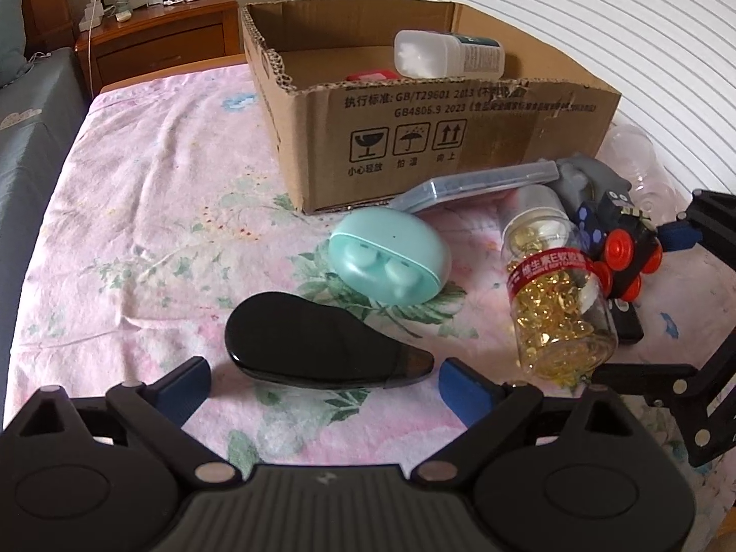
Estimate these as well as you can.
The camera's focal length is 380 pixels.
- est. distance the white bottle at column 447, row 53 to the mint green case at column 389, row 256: 0.198 m
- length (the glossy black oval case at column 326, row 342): 0.088 m
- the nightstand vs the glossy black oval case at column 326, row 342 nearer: The glossy black oval case
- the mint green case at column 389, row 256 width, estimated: 0.058 m
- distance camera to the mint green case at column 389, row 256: 0.168 m
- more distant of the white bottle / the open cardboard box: The white bottle
